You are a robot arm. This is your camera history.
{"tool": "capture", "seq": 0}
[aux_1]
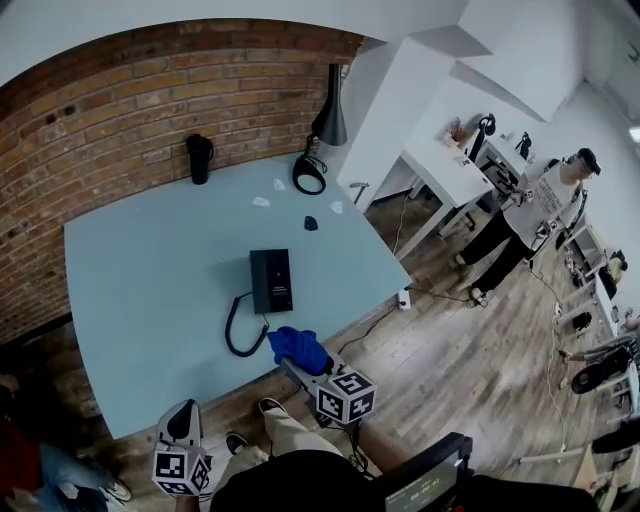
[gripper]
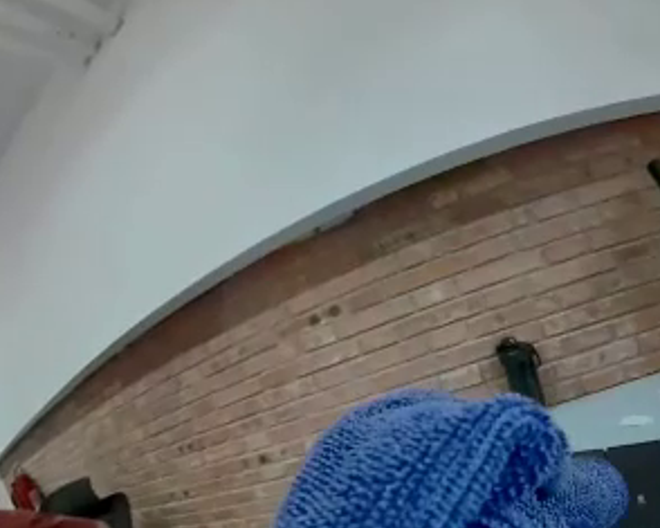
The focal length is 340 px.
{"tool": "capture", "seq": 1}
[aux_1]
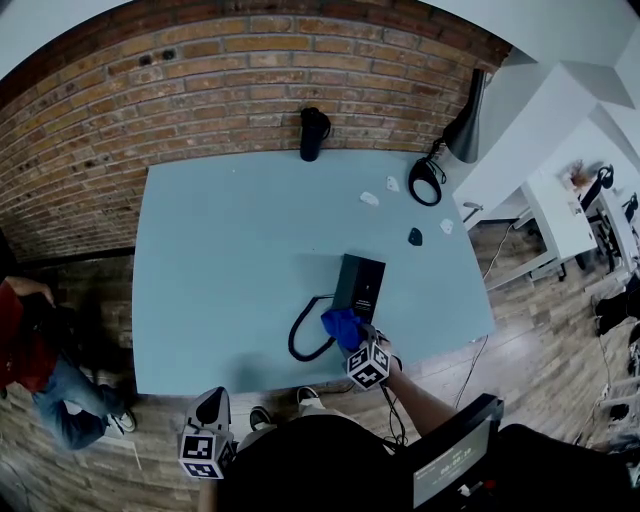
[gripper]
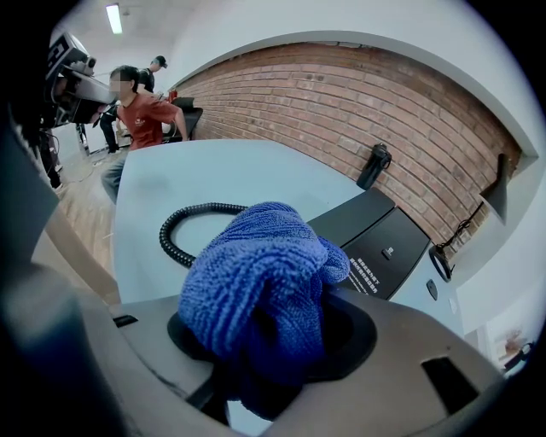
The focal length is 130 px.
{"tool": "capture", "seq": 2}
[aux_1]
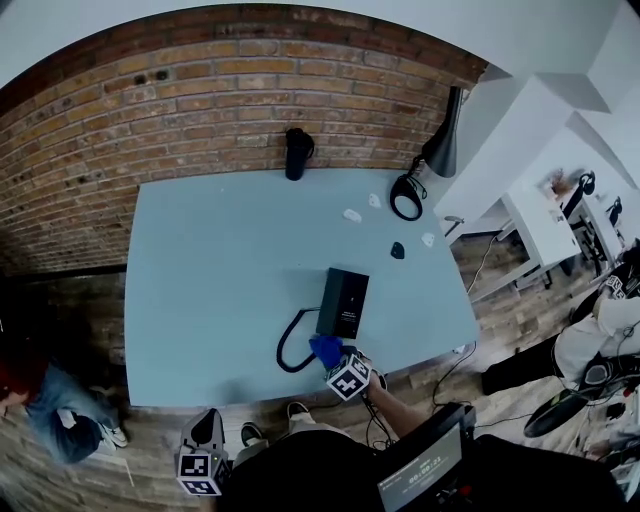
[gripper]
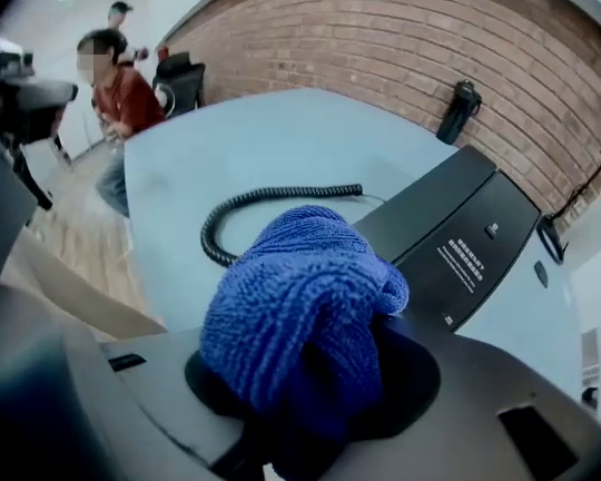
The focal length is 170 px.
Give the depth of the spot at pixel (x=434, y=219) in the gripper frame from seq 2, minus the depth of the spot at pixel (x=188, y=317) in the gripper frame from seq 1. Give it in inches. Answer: 2.7 inches
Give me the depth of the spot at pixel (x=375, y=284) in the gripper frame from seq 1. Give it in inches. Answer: about 3.8 inches
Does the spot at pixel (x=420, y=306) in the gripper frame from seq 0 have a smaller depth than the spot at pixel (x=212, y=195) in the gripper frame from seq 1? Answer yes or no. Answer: no
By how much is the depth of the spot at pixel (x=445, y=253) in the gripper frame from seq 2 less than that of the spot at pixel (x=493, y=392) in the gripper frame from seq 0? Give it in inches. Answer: 25.4 inches
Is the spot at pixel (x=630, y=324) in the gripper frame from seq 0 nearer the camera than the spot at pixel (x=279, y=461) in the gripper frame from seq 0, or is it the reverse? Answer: the spot at pixel (x=630, y=324) in the gripper frame from seq 0
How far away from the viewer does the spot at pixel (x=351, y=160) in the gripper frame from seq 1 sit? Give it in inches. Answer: about 21.7 inches
